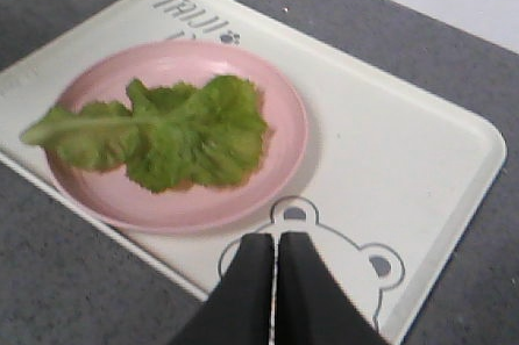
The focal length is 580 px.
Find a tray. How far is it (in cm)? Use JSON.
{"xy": [398, 170], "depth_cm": 46.3}
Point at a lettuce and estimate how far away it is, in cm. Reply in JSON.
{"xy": [180, 135], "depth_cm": 43.5}
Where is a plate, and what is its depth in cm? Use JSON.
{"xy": [111, 196], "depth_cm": 41.9}
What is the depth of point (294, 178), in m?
0.449
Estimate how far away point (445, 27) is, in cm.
60.0
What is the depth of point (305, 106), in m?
0.502
